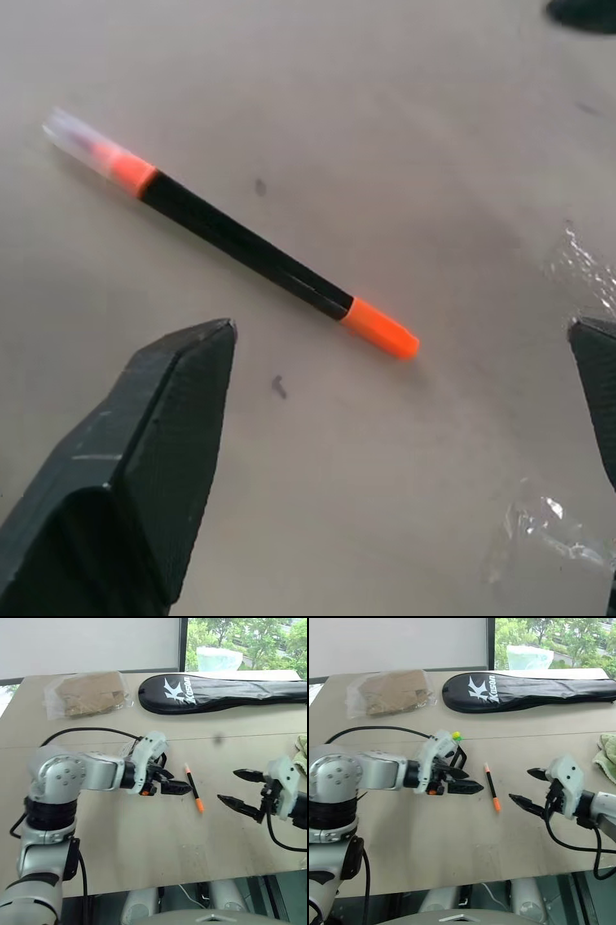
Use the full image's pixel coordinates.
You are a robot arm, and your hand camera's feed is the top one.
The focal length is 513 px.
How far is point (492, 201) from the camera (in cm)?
23.9
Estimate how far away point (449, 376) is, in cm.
19.6
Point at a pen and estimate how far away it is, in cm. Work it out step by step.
Position in the image: (233, 237)
Opposite edges: (48, 121), (415, 355)
Apparent size = √((415 - 48)² + (355 - 121)²) = 435 px
Physical size ≈ 14.0 cm
Distance from the camera = focal length × physical size / apparent size = 513 × 14.0 / 435 = 16.5 cm
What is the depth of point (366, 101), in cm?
21.8
